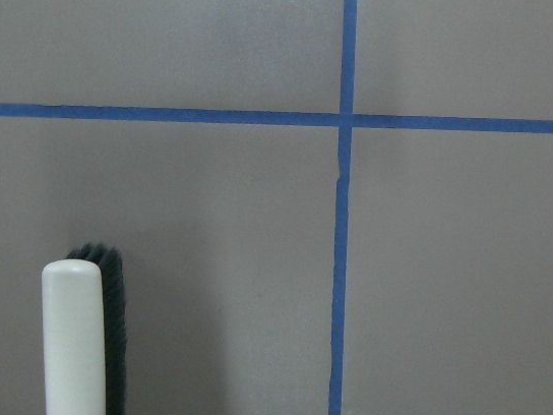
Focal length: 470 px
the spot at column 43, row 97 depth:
0.36 m
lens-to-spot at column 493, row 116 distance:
0.37 m
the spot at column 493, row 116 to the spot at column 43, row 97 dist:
0.35 m
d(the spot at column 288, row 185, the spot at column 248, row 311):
0.10 m
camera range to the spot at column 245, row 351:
0.37 m
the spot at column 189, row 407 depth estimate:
0.37 m
